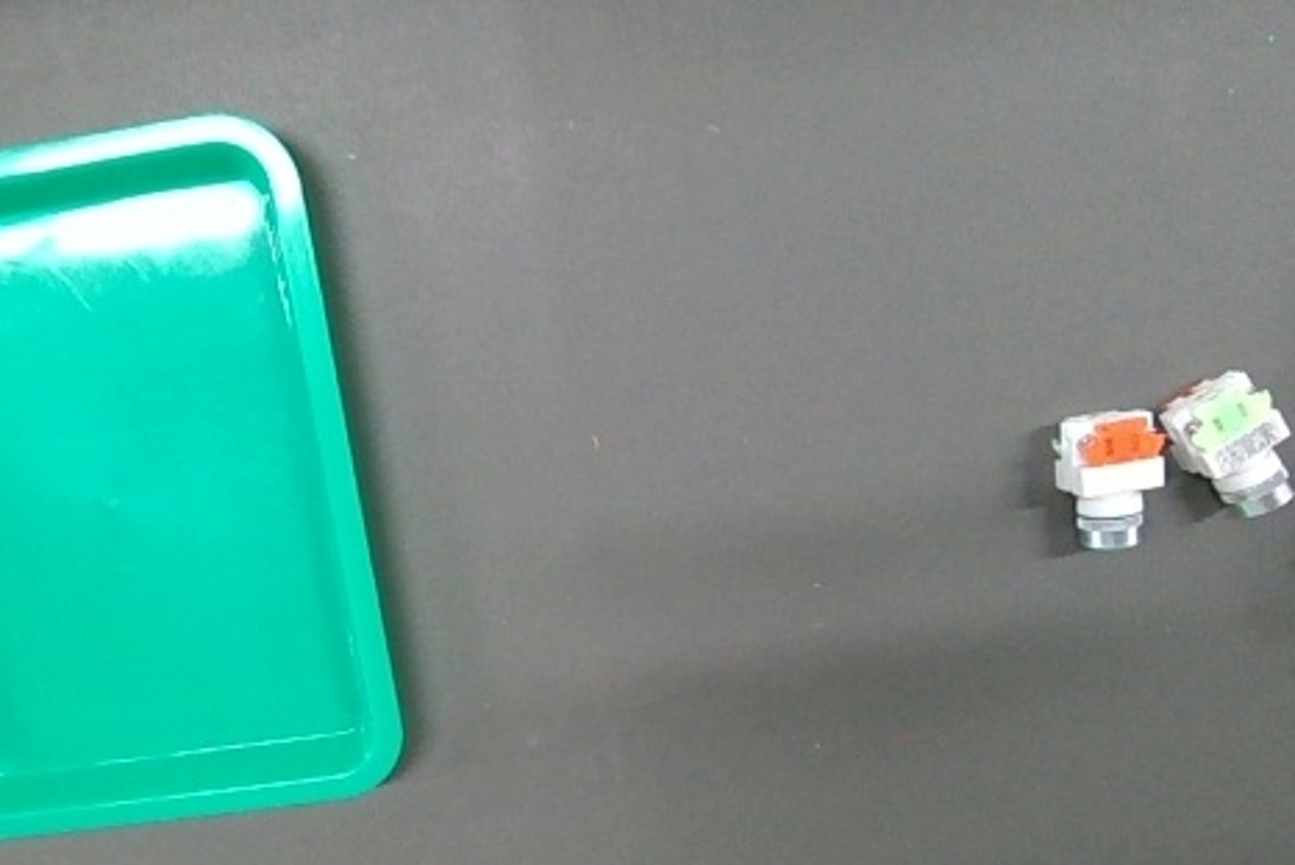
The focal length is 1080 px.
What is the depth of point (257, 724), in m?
0.573
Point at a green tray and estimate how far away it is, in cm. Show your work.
Pixel: (68, 502)
Edges: (14, 149), (140, 821)
Size in the image = sqrt((140 - 14)^2 + (821 - 149)^2) = 684 px
True size: about 33.3 cm
Distance from the camera = focal length * true size / size in the image = 1080 * 33.3 / 684 = 52.6 cm
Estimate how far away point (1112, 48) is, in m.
0.473
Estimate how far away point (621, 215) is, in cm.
50.1
